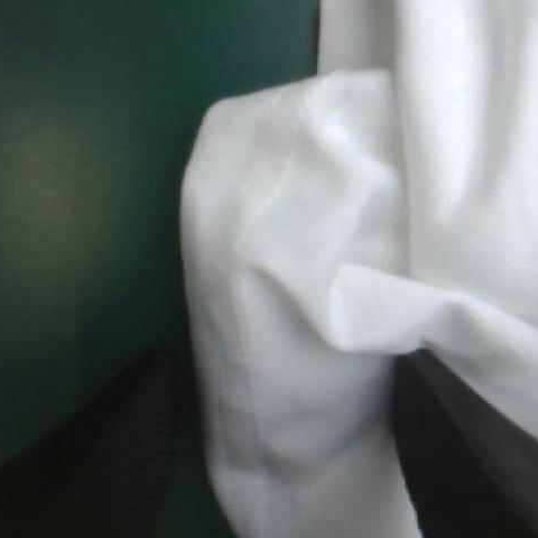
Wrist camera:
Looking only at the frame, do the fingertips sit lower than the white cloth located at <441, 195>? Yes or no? yes
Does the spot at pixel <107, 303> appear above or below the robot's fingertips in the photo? above
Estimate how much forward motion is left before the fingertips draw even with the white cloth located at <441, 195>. ~1 centimeter
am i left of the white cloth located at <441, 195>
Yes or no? yes
